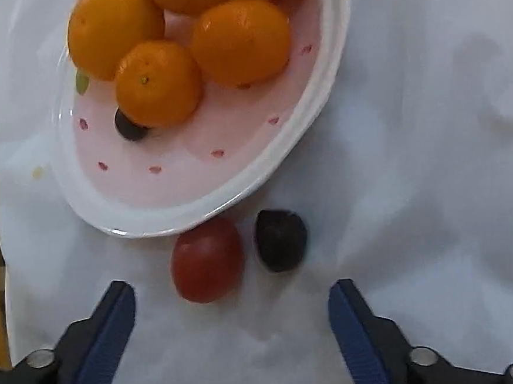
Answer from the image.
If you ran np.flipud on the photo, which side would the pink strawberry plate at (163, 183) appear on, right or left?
left
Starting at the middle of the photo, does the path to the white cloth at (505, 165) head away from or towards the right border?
towards
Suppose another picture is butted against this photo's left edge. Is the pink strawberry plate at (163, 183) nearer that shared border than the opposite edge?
yes
